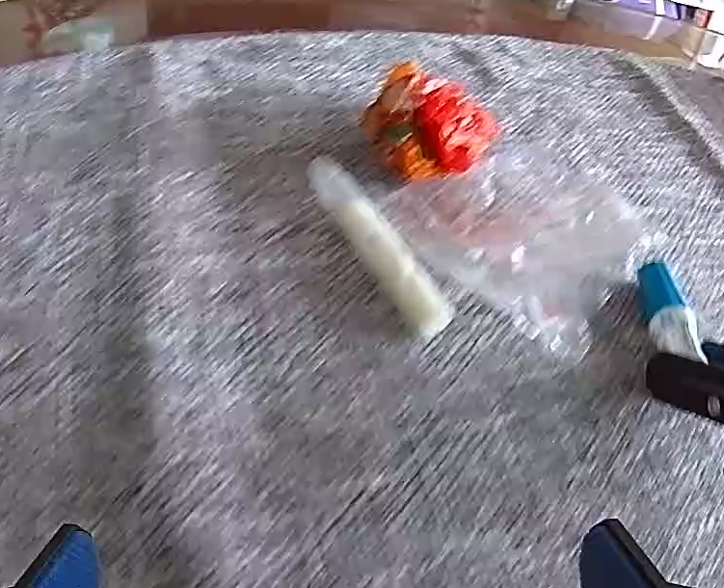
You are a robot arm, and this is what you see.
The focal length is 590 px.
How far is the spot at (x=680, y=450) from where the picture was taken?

approx. 183 millimetres

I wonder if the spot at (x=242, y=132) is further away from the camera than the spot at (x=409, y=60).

no

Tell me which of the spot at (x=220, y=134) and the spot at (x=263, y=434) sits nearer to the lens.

the spot at (x=263, y=434)

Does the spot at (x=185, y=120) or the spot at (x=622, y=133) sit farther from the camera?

the spot at (x=622, y=133)

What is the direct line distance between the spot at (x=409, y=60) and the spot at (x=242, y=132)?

approx. 112 millimetres

